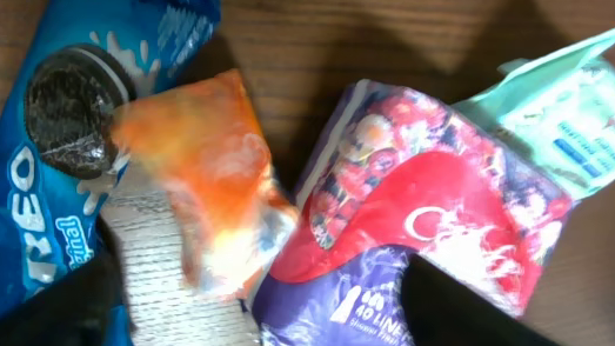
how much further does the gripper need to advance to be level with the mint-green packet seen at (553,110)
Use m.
Looks like 0.100 m.
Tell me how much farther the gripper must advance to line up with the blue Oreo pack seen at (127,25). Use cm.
6.4 cm from the fingertips.
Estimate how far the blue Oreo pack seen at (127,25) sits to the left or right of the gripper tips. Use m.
Estimate: 0.043 m left.
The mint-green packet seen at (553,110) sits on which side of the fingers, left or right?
Right, that's it.
